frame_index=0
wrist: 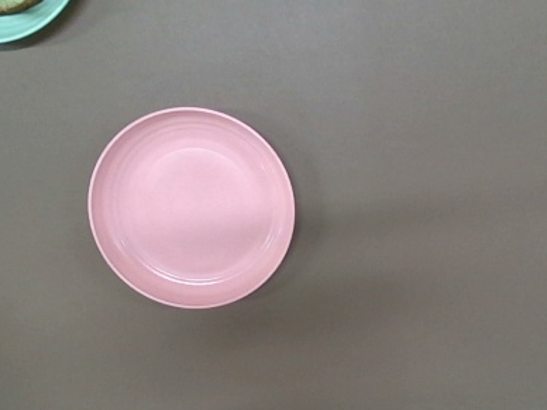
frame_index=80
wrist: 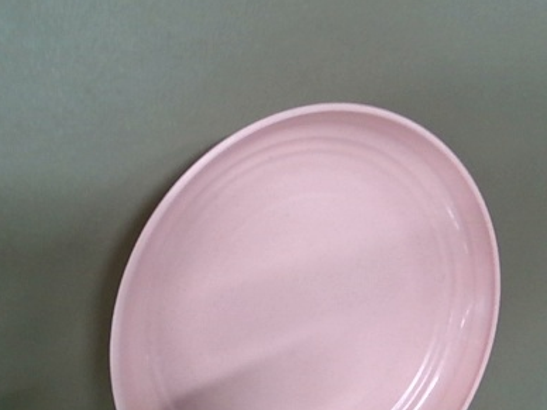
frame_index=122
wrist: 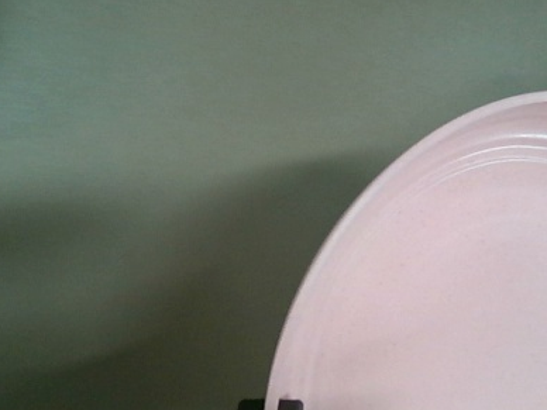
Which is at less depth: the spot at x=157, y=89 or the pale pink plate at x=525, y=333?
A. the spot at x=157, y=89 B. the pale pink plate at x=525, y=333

B. the pale pink plate at x=525, y=333

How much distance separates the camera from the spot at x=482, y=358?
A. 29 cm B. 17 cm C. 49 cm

B. 17 cm

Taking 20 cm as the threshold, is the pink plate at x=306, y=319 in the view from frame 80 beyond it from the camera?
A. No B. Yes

B. Yes

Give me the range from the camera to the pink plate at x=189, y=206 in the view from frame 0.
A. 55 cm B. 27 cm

A. 55 cm

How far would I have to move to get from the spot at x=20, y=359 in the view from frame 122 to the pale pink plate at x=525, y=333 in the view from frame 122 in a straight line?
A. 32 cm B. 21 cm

B. 21 cm

